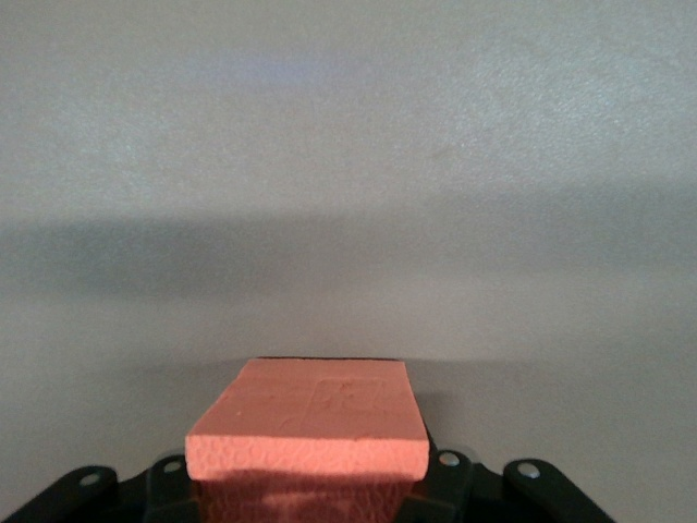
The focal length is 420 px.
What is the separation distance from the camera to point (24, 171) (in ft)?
0.511

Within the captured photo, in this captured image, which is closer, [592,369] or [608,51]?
[608,51]

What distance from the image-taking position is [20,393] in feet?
0.566

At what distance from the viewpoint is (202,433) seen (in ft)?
0.337

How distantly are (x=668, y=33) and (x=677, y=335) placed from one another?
108 millimetres

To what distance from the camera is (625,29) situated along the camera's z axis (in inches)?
5.55

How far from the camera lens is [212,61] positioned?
0.147 m

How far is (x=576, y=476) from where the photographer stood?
0.563 feet

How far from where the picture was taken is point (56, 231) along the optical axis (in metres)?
0.159

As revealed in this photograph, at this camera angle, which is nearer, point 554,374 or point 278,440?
point 278,440

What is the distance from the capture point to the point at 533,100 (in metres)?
0.146

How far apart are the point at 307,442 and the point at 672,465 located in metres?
0.161

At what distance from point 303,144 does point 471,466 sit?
0.377ft

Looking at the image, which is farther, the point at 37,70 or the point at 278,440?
the point at 37,70

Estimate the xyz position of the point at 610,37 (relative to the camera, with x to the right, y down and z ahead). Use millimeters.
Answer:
(88, -76, 141)

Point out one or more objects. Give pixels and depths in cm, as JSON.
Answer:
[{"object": "orange cube", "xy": [307, 420], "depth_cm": 11.0}]

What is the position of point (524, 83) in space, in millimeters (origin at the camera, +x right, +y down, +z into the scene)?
(60, -62, 145)

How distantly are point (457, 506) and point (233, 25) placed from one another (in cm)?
15.9
